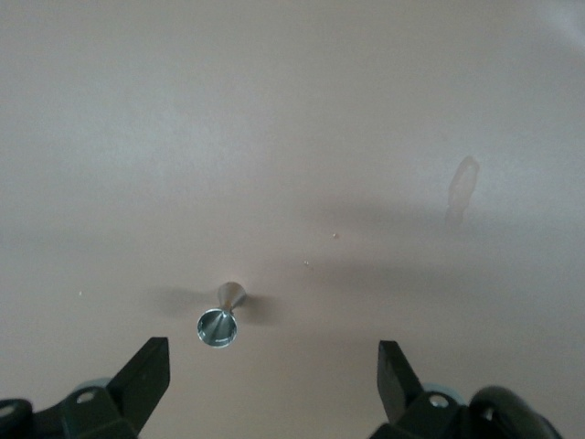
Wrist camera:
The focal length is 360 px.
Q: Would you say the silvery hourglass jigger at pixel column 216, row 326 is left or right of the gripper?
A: left
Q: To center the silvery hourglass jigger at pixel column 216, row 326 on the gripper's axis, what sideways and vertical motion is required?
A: left by 8.8 centimetres, down by 8.9 centimetres
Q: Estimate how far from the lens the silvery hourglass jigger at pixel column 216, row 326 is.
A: approx. 43.6 centimetres
